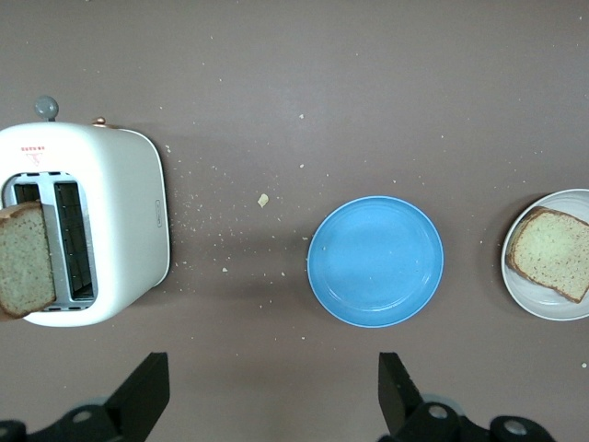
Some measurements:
Question: Judging by the photo, is the blue plate at pixel [375, 262] left of the gripper fingertips or right of them? Answer in JSON.
Answer: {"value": "right"}

Question: Against the white toaster, is the blue plate at pixel [375, 262] positioned right or left in this shot? Answer in JSON.
Answer: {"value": "right"}

Question: camera-relative depth of the white toaster versus the blue plate at pixel [375, 262]: farther or closer? Answer in JSON.
Answer: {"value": "closer"}

Question: Is the blue plate at pixel [375, 262] down or up from the white toaster as it appears in the image? Answer in JSON.
Answer: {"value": "down"}

